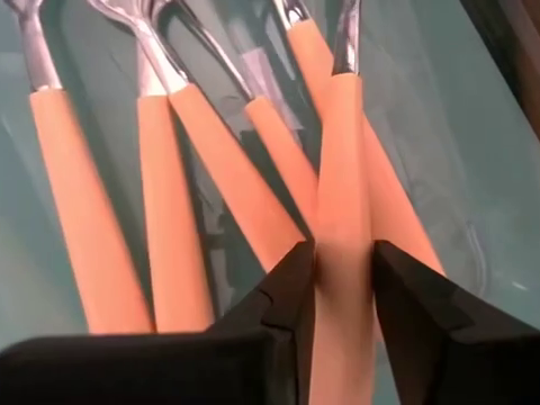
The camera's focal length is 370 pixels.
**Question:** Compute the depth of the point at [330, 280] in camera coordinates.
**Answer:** 102 millimeters.

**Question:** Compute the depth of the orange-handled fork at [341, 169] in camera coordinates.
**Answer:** 109 millimeters.

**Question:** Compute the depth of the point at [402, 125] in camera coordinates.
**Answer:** 135 millimeters.

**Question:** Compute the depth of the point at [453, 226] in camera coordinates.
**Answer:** 132 millimeters.

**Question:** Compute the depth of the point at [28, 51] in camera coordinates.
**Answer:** 139 millimeters.

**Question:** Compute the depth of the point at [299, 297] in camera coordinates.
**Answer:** 70 millimeters.

